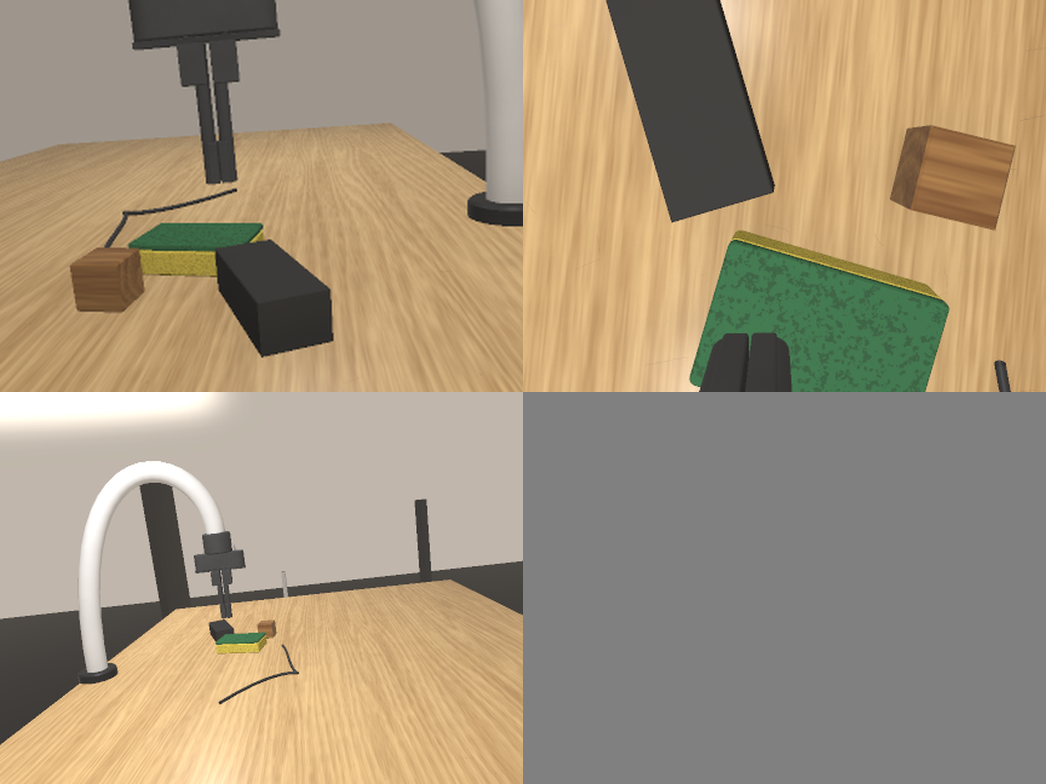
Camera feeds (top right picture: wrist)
Input: Horizontal and vertical move so the jaws point at the cube near (x=953, y=174) in centimeters? Answer in a sentence.
Output: You'd go 9.3 cm to the right and 6.5 cm up.
Input: From where this photo was taken, how far away is the cube near (x=953, y=174) in centimeters? Tell me briefly.
Output: Around 19.7 cm.
